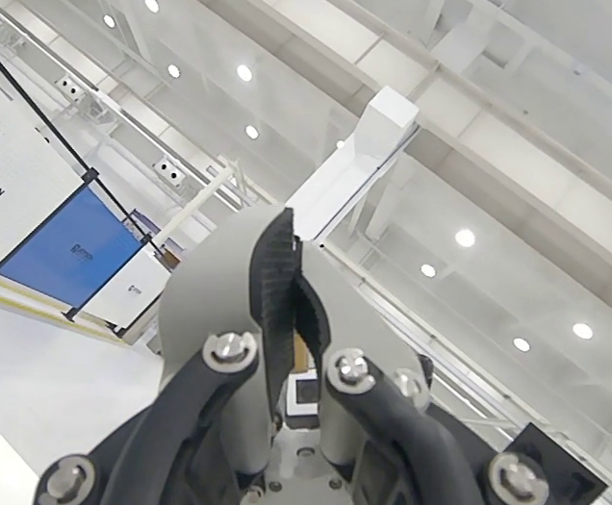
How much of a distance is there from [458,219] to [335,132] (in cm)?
185.5

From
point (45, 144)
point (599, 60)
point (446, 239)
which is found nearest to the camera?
point (45, 144)

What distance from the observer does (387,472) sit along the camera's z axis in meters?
0.085

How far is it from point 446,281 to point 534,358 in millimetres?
1615

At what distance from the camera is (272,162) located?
693.1cm

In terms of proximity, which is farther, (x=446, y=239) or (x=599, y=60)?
(x=446, y=239)

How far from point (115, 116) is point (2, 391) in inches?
205.36

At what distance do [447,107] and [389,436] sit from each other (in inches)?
207.60

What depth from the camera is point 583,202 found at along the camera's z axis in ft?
15.160

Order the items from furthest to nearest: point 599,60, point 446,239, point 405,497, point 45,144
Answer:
point 446,239
point 599,60
point 45,144
point 405,497

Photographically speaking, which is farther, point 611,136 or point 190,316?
point 611,136

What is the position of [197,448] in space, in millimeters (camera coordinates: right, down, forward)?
(-21, 37, 88)

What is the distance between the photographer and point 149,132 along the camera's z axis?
6.495 meters

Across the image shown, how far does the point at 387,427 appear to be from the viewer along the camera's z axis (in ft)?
0.286

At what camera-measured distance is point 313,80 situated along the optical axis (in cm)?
539.8

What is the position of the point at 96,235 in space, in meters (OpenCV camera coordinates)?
(-1.735, -0.144, 3.803)

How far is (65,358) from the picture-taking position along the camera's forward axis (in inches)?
124.16

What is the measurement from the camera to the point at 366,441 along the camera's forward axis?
0.301 feet

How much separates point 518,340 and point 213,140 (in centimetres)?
527.1

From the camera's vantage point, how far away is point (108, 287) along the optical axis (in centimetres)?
443.1

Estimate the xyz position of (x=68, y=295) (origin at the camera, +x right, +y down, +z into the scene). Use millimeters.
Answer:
(-2059, 376, 3973)

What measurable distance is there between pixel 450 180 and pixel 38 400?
433.3 cm

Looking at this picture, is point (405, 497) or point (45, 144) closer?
point (405, 497)
